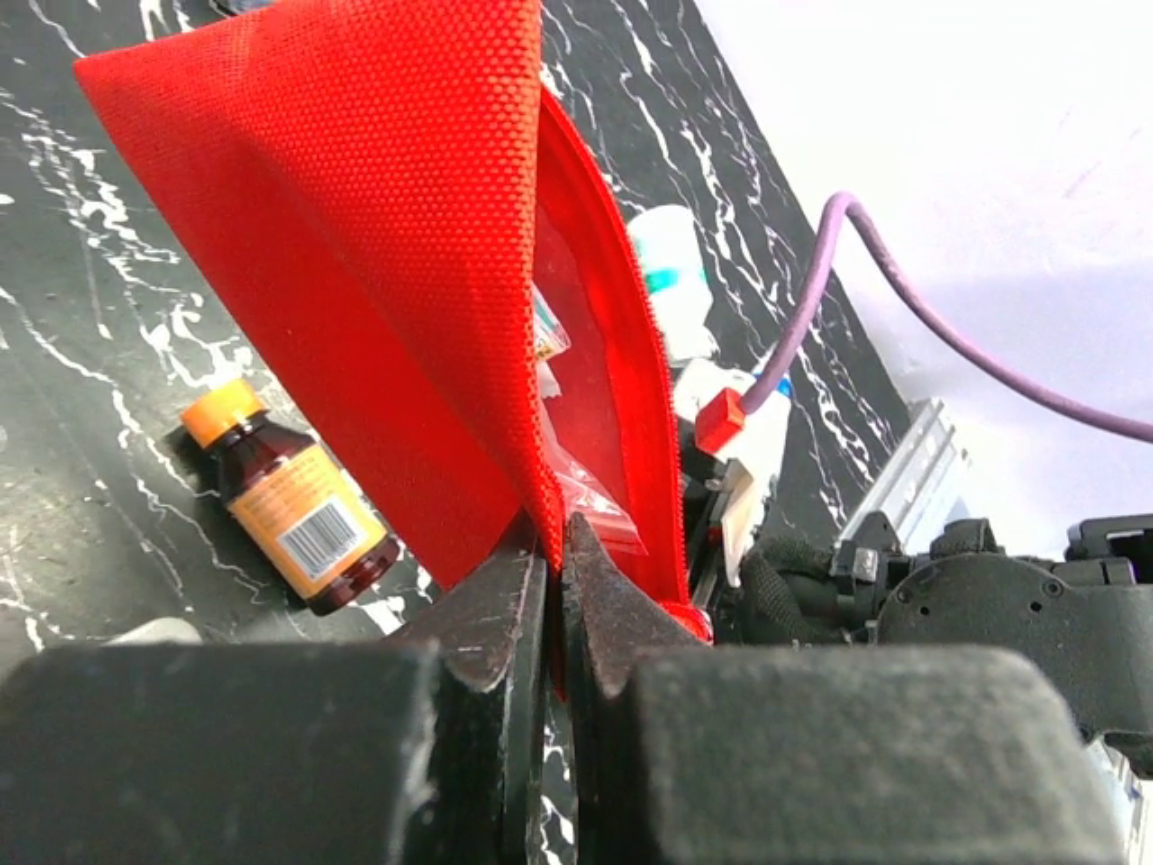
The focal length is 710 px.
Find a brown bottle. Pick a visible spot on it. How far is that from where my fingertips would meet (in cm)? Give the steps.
Where the fingertips would meet: at (554, 527), depth ≈ 14.9 cm
Brown bottle: at (285, 491), depth ≈ 27.3 cm
Ahead = object depth - fingertip depth = 27.3 - 14.9 = 12.4 cm
Right of the fingertips ≈ -10.6 cm
Down from the fingertips ≈ 0.2 cm
Distance = √(ahead² + right² + down²) = √(12.4² + (-10.6)² + 0.2²) = 16.3 cm
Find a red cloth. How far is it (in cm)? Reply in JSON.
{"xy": [366, 170], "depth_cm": 9.9}
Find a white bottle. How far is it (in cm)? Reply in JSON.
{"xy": [662, 235], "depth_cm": 45.3}
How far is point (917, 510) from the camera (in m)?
0.652
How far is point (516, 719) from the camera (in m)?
0.062
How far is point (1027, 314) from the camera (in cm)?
62.5
